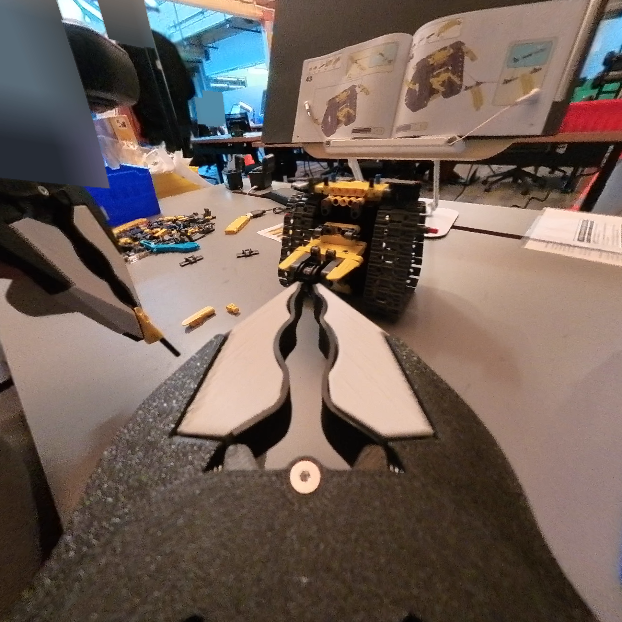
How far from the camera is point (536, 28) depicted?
0.962 ft

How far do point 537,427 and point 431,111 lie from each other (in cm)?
39.1

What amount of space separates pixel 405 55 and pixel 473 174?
420.2cm

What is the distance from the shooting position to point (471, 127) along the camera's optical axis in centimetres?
33.8

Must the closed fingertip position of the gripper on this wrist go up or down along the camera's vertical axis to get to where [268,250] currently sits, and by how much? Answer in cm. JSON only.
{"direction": "up", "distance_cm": 8.9}

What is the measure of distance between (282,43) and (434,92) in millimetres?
312

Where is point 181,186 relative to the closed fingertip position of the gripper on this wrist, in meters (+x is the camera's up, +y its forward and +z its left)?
(0.417, 0.748, 0.447)

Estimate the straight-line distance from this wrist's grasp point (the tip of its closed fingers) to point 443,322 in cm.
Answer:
18.3

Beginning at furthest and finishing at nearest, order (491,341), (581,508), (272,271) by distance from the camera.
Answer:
(272,271) → (491,341) → (581,508)

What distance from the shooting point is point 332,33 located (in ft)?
1.357

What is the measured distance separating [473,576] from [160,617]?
46 mm

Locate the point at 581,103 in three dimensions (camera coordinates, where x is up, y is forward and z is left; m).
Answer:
(0.873, 1.098, -1.136)

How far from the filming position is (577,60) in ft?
0.939

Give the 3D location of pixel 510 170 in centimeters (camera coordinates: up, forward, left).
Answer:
(180.7, 335.8, -256.1)

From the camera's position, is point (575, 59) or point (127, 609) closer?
point (127, 609)

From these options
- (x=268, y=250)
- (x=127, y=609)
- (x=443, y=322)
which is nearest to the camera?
(x=127, y=609)

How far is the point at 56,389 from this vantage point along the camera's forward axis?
0.766 ft

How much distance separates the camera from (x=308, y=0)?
16.87 inches

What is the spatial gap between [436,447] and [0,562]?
21.9cm

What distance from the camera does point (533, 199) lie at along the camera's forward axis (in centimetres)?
283.0

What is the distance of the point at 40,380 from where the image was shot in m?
0.243

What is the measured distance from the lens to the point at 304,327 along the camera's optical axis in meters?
0.280

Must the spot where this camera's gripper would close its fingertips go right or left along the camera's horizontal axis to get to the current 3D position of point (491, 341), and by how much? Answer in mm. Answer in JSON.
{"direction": "right", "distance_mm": 169}

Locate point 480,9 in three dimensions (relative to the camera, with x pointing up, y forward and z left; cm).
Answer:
(35.9, 31.0, -20.1)

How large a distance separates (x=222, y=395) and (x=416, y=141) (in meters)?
0.424

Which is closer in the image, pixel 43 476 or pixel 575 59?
pixel 43 476
